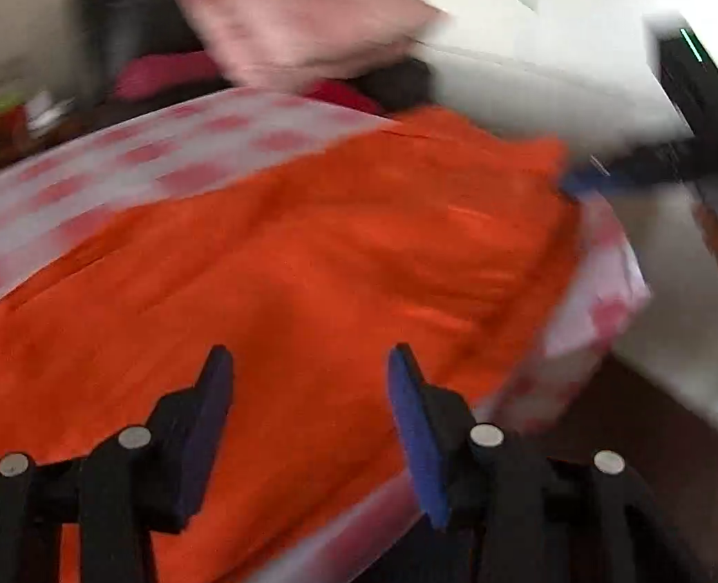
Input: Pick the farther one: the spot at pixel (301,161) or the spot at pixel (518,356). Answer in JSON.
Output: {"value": "spot at pixel (301,161)"}
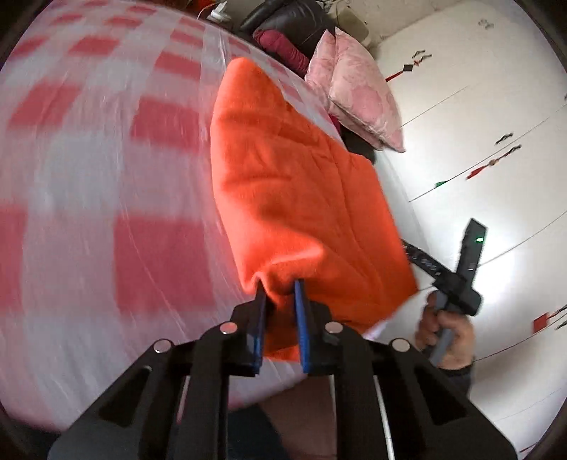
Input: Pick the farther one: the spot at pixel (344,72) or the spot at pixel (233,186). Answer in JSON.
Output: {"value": "spot at pixel (344,72)"}
